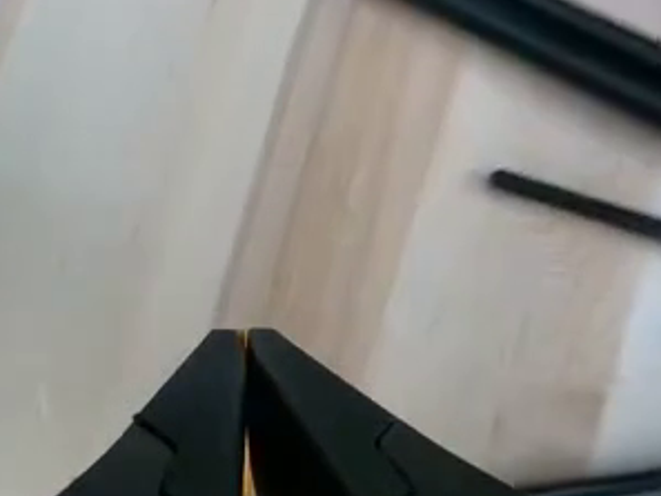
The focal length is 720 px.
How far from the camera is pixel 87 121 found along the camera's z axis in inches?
5.21

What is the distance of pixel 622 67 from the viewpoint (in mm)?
144

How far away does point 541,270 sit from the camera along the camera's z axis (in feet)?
0.449

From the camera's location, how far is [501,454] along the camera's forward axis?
130 mm

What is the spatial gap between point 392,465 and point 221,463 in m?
0.015

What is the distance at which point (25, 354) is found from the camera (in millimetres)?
125

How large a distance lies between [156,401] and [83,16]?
0.293ft

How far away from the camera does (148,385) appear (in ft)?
0.416

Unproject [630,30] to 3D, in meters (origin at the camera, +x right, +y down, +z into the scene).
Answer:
(0.053, -0.040, 0.144)

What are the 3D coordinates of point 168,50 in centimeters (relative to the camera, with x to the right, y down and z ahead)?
(-3.1, -3.8, 13.6)

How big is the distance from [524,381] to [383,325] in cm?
2.5

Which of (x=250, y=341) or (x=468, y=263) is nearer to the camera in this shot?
(x=250, y=341)

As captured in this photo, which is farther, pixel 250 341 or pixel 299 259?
pixel 299 259

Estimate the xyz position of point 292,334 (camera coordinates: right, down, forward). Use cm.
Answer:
(-0.7, 1.5, 12.9)

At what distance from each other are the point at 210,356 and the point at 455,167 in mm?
65

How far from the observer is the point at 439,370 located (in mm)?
131

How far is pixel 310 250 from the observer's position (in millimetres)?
132

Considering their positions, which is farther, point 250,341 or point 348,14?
point 348,14

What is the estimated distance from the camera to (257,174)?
0.438ft

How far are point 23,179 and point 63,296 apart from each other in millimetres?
24
